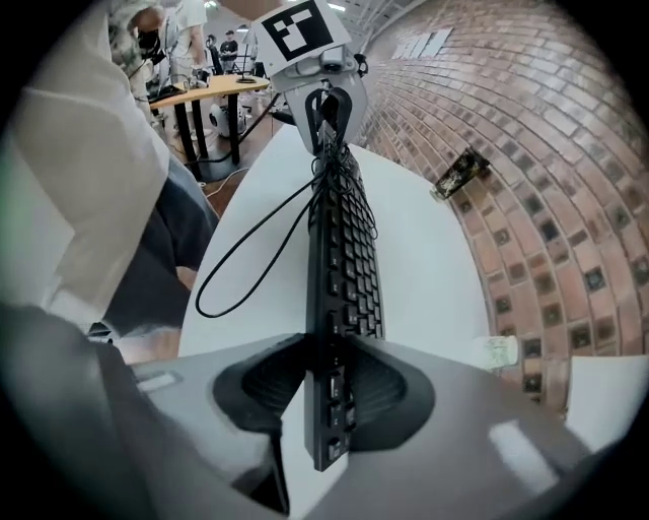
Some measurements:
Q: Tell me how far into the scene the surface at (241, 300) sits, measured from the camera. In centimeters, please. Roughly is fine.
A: 15 cm
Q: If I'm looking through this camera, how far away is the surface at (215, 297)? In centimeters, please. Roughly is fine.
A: 15 cm
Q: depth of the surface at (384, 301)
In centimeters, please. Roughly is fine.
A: 21 cm
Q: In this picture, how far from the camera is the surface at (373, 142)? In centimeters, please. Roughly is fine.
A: 121 cm
